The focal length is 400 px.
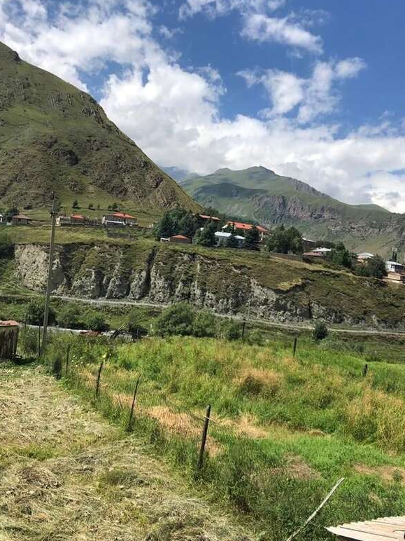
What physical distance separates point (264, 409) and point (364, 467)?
3.45m

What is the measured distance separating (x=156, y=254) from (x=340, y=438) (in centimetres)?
6429

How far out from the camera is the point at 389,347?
58.0m

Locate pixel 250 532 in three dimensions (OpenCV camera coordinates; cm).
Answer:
(69, 378, 586)

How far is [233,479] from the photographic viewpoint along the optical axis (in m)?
6.77

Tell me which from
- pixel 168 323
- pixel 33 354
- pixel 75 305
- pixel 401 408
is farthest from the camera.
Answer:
pixel 75 305

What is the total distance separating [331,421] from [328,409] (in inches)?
27.5

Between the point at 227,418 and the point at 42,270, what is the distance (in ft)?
214

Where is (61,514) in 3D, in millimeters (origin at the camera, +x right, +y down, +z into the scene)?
(-2052, 3527, 5836)

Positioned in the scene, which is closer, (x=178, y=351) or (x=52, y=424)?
(x=52, y=424)

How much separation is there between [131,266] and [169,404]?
60.7 metres

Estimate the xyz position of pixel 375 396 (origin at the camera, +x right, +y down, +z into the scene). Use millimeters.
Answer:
(5081, 3699, 11798)

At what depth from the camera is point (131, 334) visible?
124 feet

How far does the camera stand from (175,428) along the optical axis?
922 cm

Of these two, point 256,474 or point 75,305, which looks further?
point 75,305

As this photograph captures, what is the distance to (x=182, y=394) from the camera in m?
12.4

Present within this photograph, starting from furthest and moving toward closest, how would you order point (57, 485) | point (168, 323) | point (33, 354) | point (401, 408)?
point (168, 323), point (33, 354), point (401, 408), point (57, 485)

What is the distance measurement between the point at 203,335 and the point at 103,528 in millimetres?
32817

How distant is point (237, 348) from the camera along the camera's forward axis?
1839 centimetres

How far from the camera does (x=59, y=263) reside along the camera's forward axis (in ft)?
227

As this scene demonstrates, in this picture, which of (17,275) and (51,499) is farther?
(17,275)

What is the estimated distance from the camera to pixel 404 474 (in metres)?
8.19

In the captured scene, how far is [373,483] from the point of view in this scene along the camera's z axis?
7.47 metres
